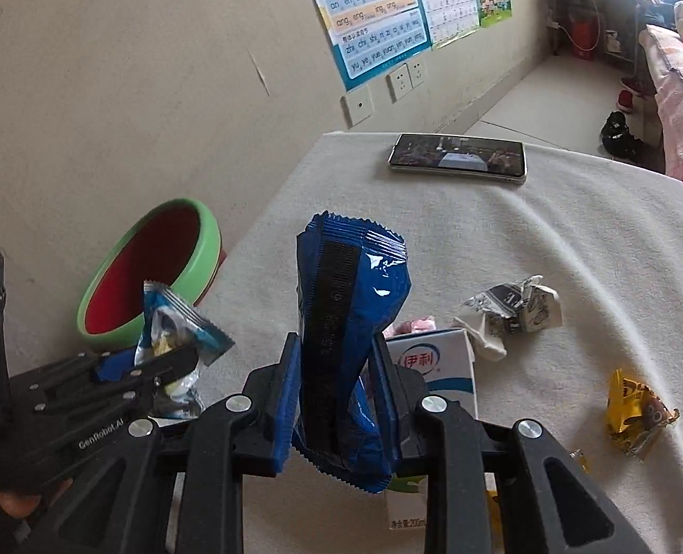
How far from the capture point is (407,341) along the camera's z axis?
0.506ft

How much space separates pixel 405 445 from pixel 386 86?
0.895 metres

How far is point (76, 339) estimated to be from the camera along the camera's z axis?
50.0 cm

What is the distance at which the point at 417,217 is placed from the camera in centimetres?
30.6

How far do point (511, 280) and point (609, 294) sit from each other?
0.093 m

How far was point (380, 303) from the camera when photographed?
10.4cm

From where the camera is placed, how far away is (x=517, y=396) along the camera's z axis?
0.185 meters

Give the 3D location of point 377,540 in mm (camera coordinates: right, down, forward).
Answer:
(24, 169, 154)

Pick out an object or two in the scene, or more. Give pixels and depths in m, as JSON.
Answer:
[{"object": "milk carton", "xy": [432, 373], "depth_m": 0.148}, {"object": "phone", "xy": [459, 159], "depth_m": 0.328}, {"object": "dark blue wrapper", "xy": [349, 321], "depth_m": 0.103}, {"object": "crumpled silver wrapper", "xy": [511, 316], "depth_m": 0.174}]

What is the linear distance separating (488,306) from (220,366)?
22.5 cm

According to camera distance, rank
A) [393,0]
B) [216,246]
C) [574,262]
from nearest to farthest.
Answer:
1. [574,262]
2. [216,246]
3. [393,0]

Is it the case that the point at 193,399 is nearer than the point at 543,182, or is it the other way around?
the point at 193,399

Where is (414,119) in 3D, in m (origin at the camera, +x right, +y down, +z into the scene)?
(0.228, -0.488, 0.896)

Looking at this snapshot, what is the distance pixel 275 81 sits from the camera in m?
0.559

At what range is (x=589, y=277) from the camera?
20.9cm

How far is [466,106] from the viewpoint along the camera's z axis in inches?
41.43

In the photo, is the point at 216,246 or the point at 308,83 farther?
the point at 308,83

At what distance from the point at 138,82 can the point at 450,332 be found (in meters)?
0.573
